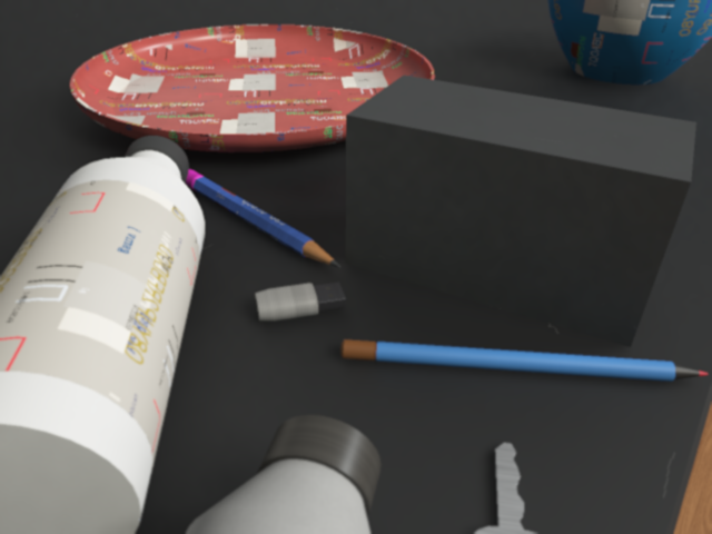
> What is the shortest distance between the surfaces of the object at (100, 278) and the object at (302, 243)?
~20 millimetres.
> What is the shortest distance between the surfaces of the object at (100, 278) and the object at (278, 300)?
~25 millimetres.
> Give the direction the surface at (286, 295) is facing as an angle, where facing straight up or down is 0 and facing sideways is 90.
~2°.
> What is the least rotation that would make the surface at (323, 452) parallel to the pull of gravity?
~80°.
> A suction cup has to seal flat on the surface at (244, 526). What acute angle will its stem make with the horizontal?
~78°.
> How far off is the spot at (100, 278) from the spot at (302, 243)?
~117 millimetres.
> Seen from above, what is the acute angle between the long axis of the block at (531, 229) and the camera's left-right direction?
~26°.
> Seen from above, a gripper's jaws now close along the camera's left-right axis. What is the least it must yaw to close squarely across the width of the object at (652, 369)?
~86°.
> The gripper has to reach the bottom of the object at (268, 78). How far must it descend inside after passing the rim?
~19 millimetres.
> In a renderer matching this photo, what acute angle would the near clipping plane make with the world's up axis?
~35°.
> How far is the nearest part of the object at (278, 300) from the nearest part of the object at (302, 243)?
~14 millimetres.
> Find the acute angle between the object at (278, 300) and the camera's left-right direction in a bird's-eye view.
~15°.
